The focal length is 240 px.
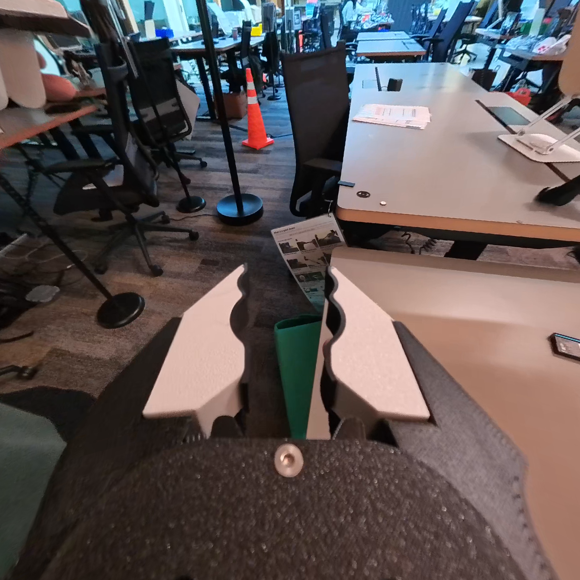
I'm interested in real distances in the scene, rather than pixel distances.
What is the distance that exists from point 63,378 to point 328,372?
1588 mm

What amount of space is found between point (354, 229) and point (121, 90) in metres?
1.361

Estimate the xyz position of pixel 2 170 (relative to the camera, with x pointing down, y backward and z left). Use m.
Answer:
(-1.368, -2.785, 3.290)

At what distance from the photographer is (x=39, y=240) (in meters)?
1.874

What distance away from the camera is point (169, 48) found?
1879mm

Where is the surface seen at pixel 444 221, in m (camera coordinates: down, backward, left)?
(-0.155, -0.555, -0.352)

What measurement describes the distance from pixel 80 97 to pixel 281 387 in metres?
2.302

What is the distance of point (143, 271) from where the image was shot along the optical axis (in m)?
1.620

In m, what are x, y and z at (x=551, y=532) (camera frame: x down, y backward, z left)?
(0.297, -0.299, -0.320)

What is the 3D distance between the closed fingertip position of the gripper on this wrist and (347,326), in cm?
7.2

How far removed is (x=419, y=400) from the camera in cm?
6.5

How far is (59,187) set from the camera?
98.56 inches

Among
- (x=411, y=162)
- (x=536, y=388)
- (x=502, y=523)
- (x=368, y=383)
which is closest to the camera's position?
(x=502, y=523)

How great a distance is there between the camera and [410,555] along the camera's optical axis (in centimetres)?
3.9

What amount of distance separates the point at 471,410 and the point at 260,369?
45.72 inches

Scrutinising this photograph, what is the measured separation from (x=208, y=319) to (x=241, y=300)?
0.016 meters

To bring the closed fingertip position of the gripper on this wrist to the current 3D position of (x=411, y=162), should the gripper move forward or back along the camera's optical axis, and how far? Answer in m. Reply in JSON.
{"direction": "forward", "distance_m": 0.584}

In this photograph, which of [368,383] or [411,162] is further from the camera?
[411,162]

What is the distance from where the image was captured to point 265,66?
4.367 meters

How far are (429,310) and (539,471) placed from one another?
0.278 metres

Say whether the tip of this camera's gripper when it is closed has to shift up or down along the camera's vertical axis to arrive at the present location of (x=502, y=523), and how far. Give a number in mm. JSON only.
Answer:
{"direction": "down", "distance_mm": 57}

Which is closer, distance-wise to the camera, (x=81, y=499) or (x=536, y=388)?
(x=81, y=499)

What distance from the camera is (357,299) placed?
10.4 cm

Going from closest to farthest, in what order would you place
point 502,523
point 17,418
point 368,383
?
point 502,523
point 368,383
point 17,418

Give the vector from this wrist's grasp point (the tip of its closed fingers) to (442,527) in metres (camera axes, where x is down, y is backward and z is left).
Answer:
(0.055, 0.111, -0.026)

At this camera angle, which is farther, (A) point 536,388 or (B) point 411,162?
(B) point 411,162

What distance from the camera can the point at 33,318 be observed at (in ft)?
4.573
